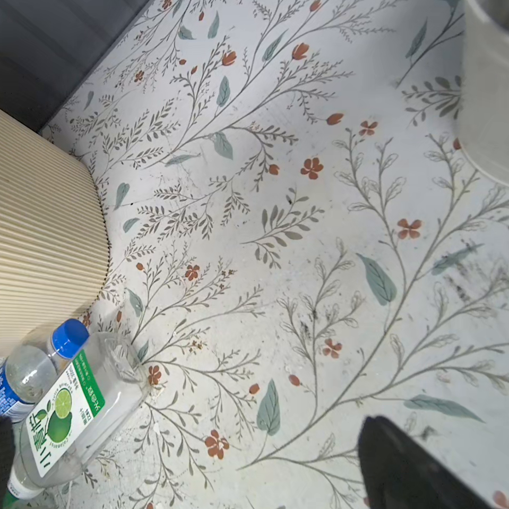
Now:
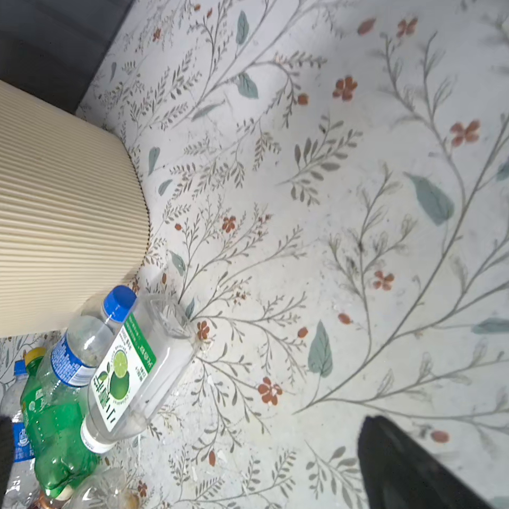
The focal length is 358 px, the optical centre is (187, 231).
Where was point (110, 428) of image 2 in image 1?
[43, 472]
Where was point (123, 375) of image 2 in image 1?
[65, 416]
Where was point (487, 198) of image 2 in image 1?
[423, 288]
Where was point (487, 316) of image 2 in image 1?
[417, 392]
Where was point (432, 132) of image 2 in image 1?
[383, 223]
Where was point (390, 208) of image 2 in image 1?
[343, 283]
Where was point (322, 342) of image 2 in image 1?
[272, 400]
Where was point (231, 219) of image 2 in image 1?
[195, 268]
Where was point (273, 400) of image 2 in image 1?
[219, 454]
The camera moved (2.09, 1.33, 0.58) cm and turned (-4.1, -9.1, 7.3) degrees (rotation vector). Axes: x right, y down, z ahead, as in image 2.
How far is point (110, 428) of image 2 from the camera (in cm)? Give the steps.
In image 1: (43, 472)
Lens distortion: small, but non-square pixels can throw off triangulation
Depth: about 32.0 cm
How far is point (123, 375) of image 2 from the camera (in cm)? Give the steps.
In image 1: (65, 416)
Lens distortion: small, but non-square pixels can throw off triangulation
Depth: about 31.9 cm
